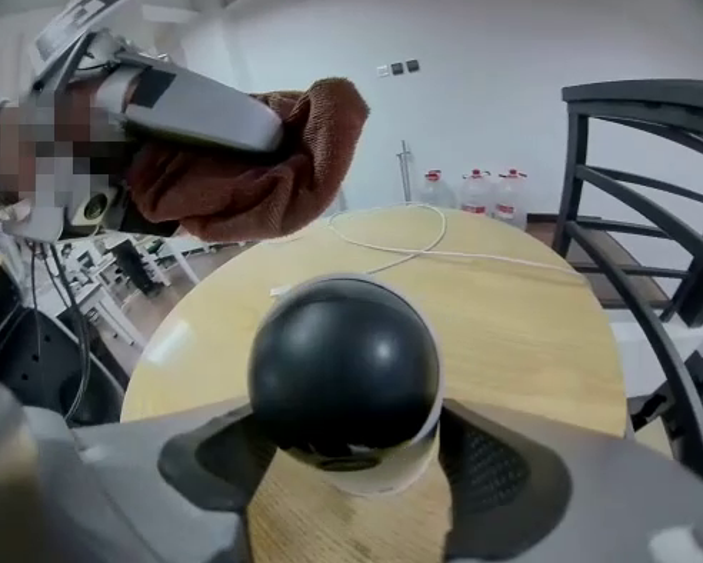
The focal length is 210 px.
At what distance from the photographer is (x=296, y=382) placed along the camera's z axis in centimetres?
5.8

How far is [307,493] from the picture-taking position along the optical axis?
93 mm

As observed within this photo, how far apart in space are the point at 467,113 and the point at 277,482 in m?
2.114

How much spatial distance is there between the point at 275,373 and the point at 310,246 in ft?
1.059

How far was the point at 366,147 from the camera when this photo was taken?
1.674 meters

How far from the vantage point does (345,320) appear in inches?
2.41

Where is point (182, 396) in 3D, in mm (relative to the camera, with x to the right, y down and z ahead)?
(-172, 114, 167)

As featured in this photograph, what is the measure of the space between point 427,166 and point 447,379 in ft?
6.234

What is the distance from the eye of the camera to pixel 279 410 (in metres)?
0.060

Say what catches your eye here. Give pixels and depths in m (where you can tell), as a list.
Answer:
- cloth (256, 163)
- black dome (343, 373): 0.057 m

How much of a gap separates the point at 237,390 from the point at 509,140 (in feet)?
7.119

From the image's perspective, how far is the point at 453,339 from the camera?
0.516 feet

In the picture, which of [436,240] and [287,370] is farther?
[436,240]

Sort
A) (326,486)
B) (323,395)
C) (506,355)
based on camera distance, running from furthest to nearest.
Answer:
(506,355) → (326,486) → (323,395)

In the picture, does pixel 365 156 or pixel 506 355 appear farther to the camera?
pixel 365 156

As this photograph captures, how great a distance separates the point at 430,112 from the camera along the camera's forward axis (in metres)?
1.408

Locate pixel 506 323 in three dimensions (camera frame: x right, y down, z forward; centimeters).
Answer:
(12.8, 3.3, 15.4)

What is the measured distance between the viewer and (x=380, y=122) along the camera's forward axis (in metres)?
1.540
